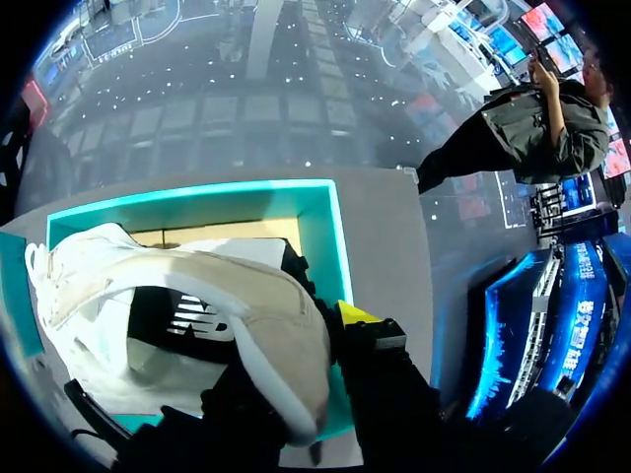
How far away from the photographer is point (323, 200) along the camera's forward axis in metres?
0.214

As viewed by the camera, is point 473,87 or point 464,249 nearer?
point 464,249

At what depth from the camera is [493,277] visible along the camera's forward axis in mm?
1703

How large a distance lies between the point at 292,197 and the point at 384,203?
0.237 metres

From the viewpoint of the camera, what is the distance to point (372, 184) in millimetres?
394

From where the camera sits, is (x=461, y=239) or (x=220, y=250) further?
(x=461, y=239)

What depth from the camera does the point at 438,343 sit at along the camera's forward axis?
51.46 inches

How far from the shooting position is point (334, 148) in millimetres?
1094

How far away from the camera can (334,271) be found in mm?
205

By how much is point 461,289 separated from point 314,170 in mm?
1786

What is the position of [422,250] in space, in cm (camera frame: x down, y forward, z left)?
(5.2, 41.3, -22.1)

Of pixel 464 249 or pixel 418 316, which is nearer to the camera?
pixel 418 316

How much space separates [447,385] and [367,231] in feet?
7.015

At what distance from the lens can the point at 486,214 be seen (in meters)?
1.786

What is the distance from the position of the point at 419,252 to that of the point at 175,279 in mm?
438

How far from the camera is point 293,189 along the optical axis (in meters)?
0.194

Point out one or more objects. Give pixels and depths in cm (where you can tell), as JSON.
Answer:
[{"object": "held shoe", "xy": [198, 306]}, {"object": "open shoebox", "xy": [330, 232], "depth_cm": 20.6}]

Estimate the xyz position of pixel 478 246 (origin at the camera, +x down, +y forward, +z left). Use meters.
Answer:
(0.198, 1.637, -1.573)
